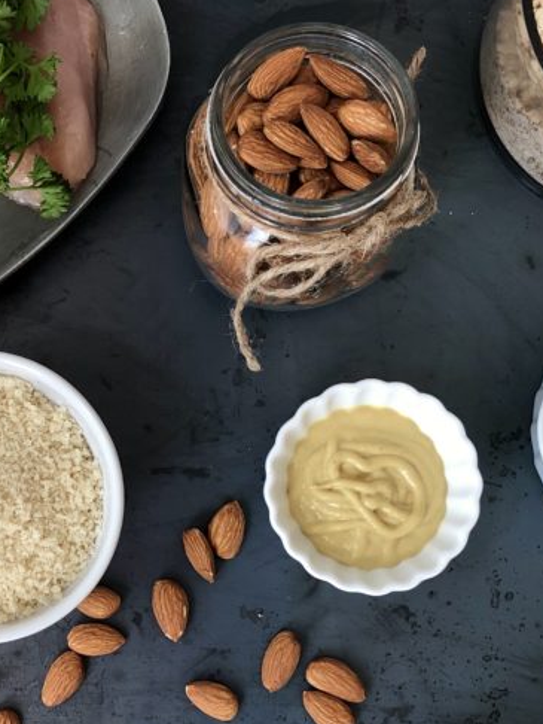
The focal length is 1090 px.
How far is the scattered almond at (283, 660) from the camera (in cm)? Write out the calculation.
Edge pixels: (290, 630), (270, 691)
True size ≈ 2.6 cm
Apparent size = sqrt((290 - 270)^2 + (691 - 630)^2) = 64 px
Depth = focal length * true size / apparent size = 1090 * 2.6 / 64 = 44.3 cm
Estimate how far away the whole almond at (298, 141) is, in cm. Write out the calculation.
Edge pixels: (263, 120), (325, 167)
True size ≈ 2.6 cm
Apparent size = sqrt((325 - 263)^2 + (167 - 120)^2) = 78 px
Depth = focal length * true size / apparent size = 1090 * 2.6 / 78 = 36.3 cm
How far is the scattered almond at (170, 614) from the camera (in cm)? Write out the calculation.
Edge pixels: (170, 578), (170, 641)
True size ≈ 2.5 cm
Apparent size = 641 - 578 = 63 px
Depth = focal length * true size / apparent size = 1090 * 2.5 / 63 = 43.3 cm
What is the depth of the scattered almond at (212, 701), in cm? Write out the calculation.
Edge pixels: (185, 685), (238, 711)
True size ≈ 2.3 cm
Apparent size = sqrt((238 - 185)^2 + (711 - 685)^2) = 59 px
Depth = focal length * true size / apparent size = 1090 * 2.3 / 59 = 42.5 cm
